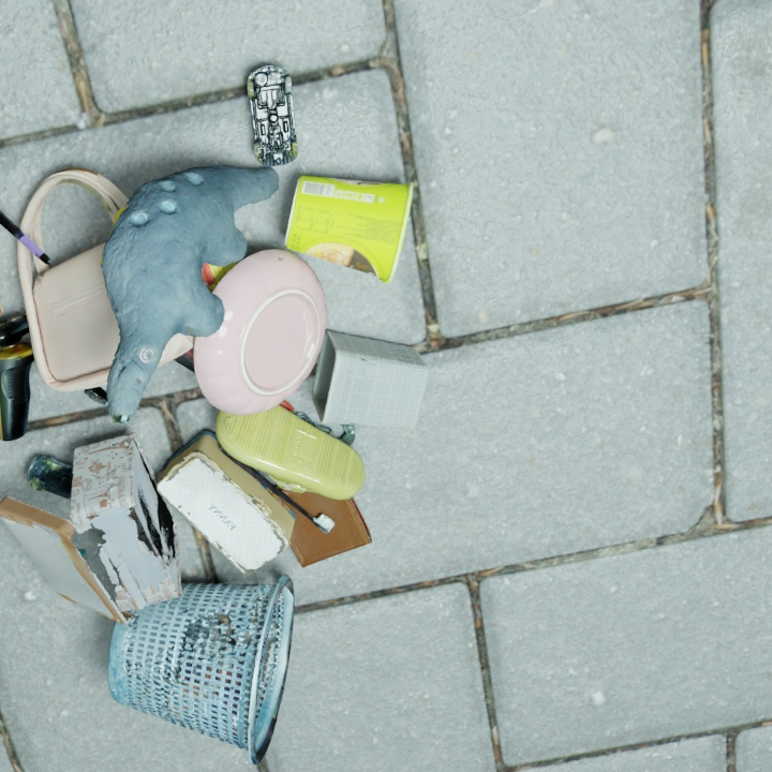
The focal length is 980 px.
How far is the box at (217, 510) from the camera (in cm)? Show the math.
Opposite edges: (175, 454), (278, 556)
Actual size across the view ≈ 17.7 cm
Apparent size = sqrt((278 - 175)^2 + (556 - 454)^2) = 145 px
Distance from the camera = focal length * actual size / apparent size = 980 * 17.7 / 145 = 119.6 cm
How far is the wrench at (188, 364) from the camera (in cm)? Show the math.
Opposite edges: (182, 355), (355, 438)
Actual size across the view ≈ 23.0 cm
Apparent size = sqrt((355 - 182)^2 + (438 - 355)^2) = 192 px
Distance from the camera = focal length * actual size / apparent size = 980 * 23.0 / 192 = 117.4 cm
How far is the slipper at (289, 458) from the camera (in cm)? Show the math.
Opposite edges: (219, 411), (358, 492)
Actual size across the view ≈ 19.1 cm
Apparent size = sqrt((358 - 219)^2 + (492 - 411)^2) = 161 px
Distance from the camera = focal length * actual size / apparent size = 980 * 19.1 / 161 = 116.3 cm
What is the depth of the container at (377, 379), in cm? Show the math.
Opposite edges: (314, 379), (428, 379)
Actual size across the view ≈ 13.2 cm
Apparent size = 428 - 314 = 114 px
Distance from the camera = focal length * actual size / apparent size = 980 * 13.2 / 114 = 113.5 cm
